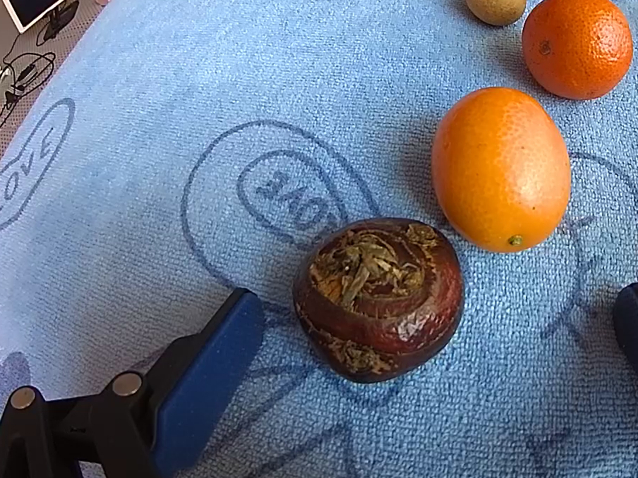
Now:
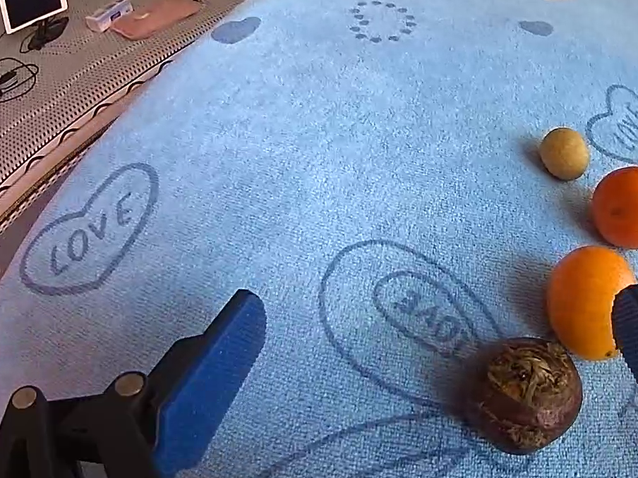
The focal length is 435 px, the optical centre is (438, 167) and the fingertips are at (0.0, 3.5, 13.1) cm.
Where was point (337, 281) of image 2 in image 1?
[205, 171]
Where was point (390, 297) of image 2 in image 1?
[255, 181]
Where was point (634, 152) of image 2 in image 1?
out of view
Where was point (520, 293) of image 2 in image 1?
[415, 163]
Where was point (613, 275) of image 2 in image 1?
[501, 121]
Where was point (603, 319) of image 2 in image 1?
[485, 185]
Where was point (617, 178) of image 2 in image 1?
[546, 5]
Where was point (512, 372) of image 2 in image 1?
[334, 263]
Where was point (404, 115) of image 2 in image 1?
out of view
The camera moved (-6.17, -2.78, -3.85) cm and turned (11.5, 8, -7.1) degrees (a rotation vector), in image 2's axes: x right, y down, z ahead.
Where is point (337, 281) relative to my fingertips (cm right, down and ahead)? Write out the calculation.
Match in image 1: (205, 171)
Lens distortion: too large to triangulate
Depth: about 16.0 cm
Right of the camera: about -3.9 cm
Down from the camera: about 4.4 cm
From the fingertips = (right, down, depth) - fingertips = (-3.9, 4.4, 16.0) - (0.0, 3.5, 13.1) = (-3.9, 0.9, 2.9) cm
Between the fingers? no
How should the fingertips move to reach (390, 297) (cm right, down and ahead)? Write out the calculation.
Match in image 1: (255, 181)
Lens distortion: small
With the camera's turn undone = (255, 181) rotated by (-11.5, -8, 7.1) degrees = (167, 245)
Parallax in x = 167 - 390 = -223 px
Pixels from centre = 167 - 438 = -271 px
Depth = (focal length * move right - pixels from centre * move ahead) / parallax = (435 * (-6.17) - (-271) * (-3.85)) / (-223) = (-2683.95 - 1043.35) / (-223) = -3727.3 / (-223) = 16.7 cm
Right of the camera: about -1.9 cm
Down from the camera: about 5.2 cm
From the fingertips = (right, down, depth) - fingertips = (-1.9, 5.2, 16.7) - (0.0, 3.5, 13.1) = (-1.9, 1.7, 3.6) cm
Between the fingers? no
